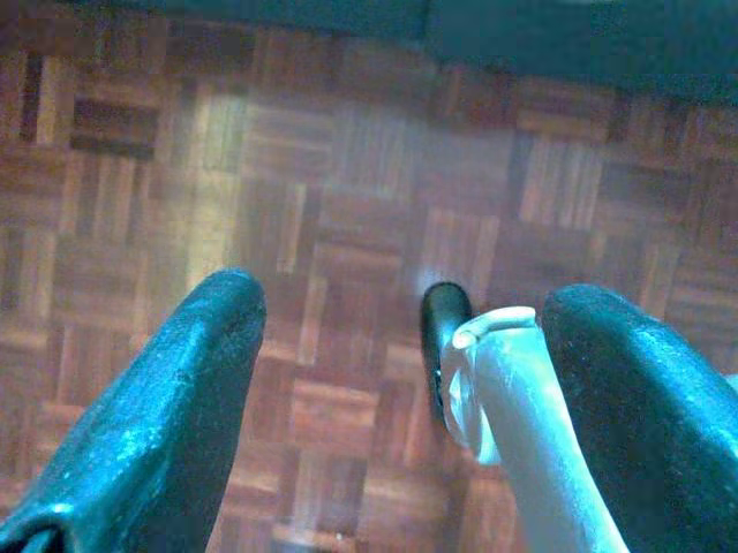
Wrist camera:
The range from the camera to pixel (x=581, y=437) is 9 cm.
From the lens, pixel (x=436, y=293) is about 65 cm away.
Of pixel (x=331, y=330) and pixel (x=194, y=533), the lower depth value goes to pixel (x=194, y=533).
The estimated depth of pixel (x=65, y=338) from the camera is 66 cm.
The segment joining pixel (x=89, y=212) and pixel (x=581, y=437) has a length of 74 cm.
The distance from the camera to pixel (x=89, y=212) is 66 cm.
